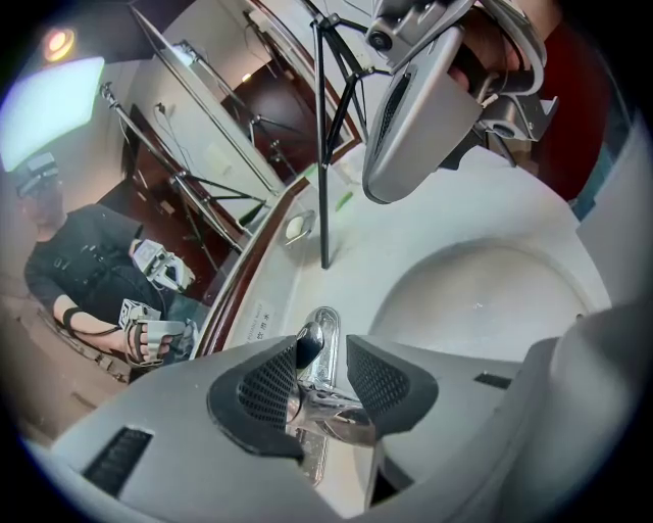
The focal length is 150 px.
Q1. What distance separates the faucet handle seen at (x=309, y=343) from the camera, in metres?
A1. 0.108 metres

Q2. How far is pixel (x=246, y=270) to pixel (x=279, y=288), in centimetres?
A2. 7.8 centimetres

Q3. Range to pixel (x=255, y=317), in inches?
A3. 9.2 inches

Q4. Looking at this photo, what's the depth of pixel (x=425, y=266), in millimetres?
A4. 214 millimetres

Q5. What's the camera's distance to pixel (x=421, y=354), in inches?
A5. 2.6 inches

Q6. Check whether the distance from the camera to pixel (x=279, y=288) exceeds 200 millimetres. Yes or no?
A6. Yes

